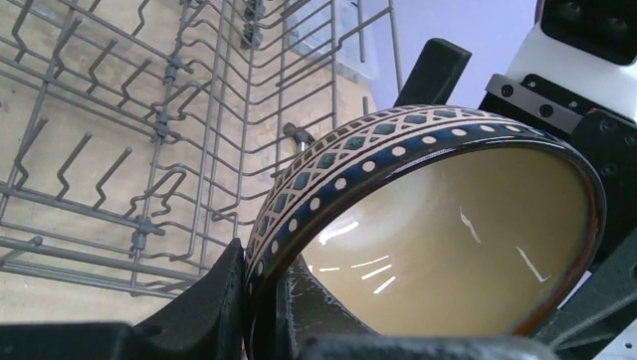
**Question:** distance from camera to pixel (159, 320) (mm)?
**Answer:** 77

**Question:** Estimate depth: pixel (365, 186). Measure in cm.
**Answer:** 10.1

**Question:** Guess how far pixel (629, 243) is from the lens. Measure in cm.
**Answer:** 16.6

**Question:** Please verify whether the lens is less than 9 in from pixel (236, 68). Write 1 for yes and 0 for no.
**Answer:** 0

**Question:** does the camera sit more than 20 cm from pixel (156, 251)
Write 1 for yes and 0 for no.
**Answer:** 1

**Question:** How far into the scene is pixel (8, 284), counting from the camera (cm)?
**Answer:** 31.2

